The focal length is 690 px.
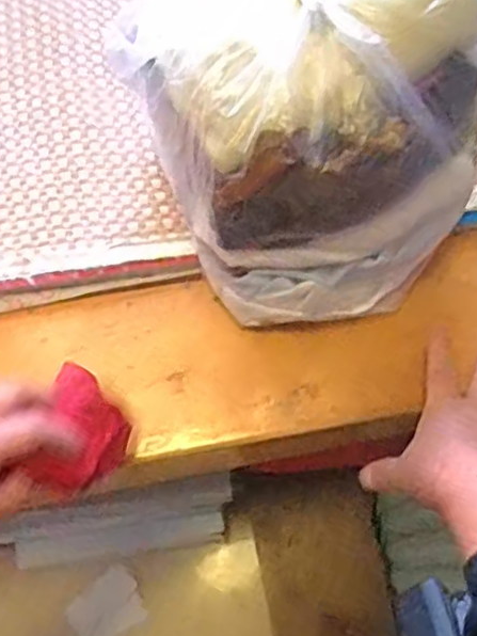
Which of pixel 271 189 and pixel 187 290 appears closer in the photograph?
pixel 271 189

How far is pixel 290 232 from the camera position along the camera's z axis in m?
0.440

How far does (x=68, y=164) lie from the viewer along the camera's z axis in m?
0.570

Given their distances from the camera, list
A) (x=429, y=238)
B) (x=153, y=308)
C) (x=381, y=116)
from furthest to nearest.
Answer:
(x=153, y=308), (x=429, y=238), (x=381, y=116)

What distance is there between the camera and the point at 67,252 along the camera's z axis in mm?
535

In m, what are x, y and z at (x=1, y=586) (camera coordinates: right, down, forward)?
(-0.367, 0.415, 1.063)

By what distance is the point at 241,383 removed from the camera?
1.686 ft

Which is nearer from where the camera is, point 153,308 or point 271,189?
point 271,189

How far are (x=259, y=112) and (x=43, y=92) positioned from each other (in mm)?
289

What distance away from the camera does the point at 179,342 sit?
52.4 centimetres

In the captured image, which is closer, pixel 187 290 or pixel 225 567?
pixel 187 290

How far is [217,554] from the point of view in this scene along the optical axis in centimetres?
107.4

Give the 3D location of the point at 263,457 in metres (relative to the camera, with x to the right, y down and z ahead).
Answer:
(0.027, 0.154, 0.759)

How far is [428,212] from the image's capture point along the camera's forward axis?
0.452m

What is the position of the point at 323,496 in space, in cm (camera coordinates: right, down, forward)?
(12.5, 26.1, 100.0)

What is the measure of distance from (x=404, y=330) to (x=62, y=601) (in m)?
0.806

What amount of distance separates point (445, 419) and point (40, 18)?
1.674 feet

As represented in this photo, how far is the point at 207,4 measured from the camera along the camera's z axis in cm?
42.2

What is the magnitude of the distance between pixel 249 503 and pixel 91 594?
30.0 cm

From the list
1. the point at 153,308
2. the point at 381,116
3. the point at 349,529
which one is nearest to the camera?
the point at 381,116

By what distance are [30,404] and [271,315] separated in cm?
17.7

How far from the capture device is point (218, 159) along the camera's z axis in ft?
1.345
